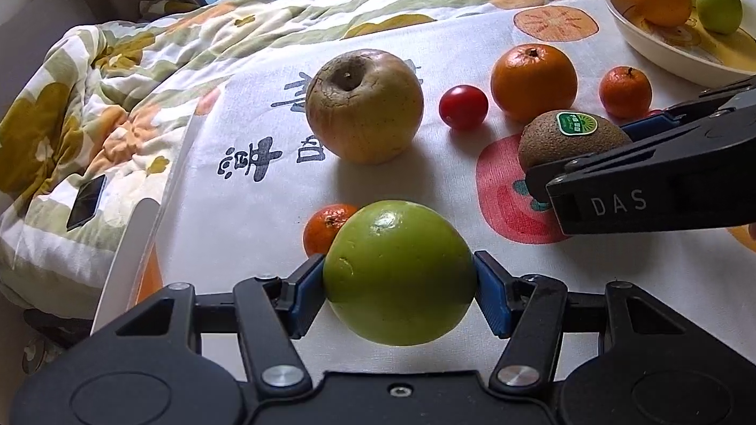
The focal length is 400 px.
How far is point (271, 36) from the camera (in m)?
0.903
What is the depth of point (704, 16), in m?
0.284
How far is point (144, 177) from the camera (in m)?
0.625
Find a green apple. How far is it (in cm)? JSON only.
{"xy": [400, 271], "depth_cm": 12.1}
